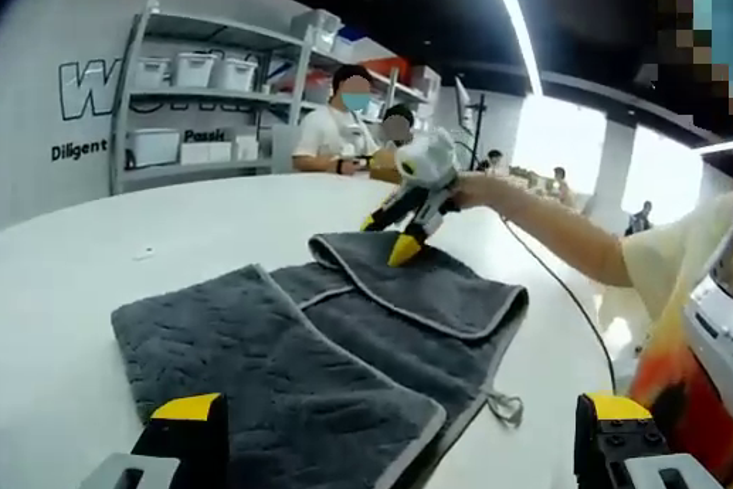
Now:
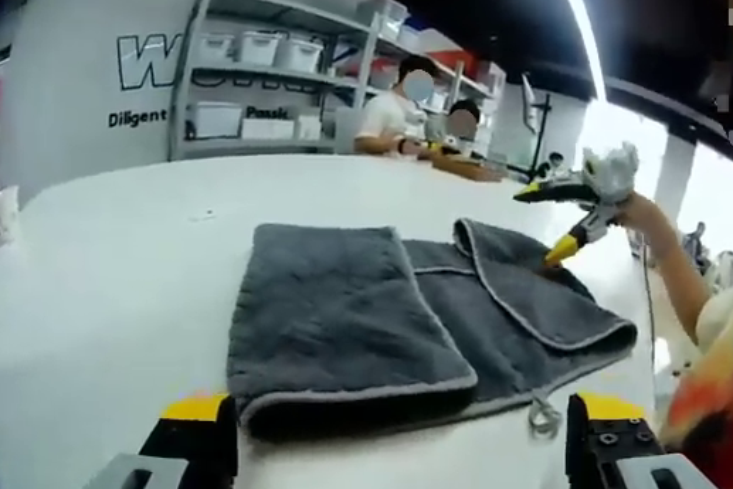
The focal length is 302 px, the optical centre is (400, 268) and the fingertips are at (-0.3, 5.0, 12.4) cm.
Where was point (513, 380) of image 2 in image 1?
[464, 390]
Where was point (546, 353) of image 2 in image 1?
[468, 347]
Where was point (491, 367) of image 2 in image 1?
[439, 387]
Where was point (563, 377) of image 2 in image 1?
[493, 362]
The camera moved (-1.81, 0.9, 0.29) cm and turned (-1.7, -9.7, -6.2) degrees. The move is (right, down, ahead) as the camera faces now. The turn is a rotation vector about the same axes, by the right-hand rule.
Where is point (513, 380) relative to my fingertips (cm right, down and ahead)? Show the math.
Same point in image 1: (464, 390)
Lens distortion: too large to triangulate
Depth ≈ 20.1 cm
Right of the camera ≈ 8.4 cm
Down from the camera ≈ 8.3 cm
Offset = (right, down, depth) − fingertips = (8.4, 8.3, 20.1) − (-0.3, 5.0, 12.4) = (8.7, 3.3, 7.7) cm
Between the fingers? no
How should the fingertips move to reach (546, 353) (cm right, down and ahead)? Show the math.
Same point in image 1: (468, 347)
Lens distortion: too large to triangulate
Depth ≈ 23.6 cm
Right of the camera ≈ 12.9 cm
Down from the camera ≈ 7.5 cm
Offset = (right, down, depth) − fingertips = (12.9, 7.5, 23.6) − (-0.3, 5.0, 12.4) = (13.2, 2.5, 11.2) cm
Between the fingers? no
